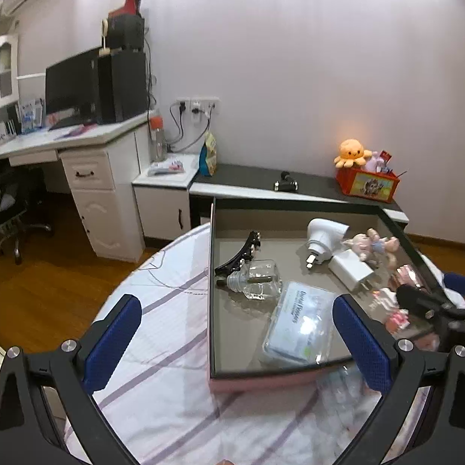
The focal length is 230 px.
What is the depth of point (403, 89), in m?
0.896
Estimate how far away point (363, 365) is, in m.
0.069
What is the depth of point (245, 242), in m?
0.313
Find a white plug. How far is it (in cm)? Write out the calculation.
Location: (325, 233)
Endpoints: (319, 264), (329, 220)
Size in the image = sqrt((329 - 319)**2 + (264 - 220)**2) = 45 px
Physical size ~ 5.9 cm
Depth = focal length * physical size / size in the image = 230 * 5.9 / 45 = 30.2 cm
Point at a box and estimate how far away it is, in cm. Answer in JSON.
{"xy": [358, 182], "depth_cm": 109.4}
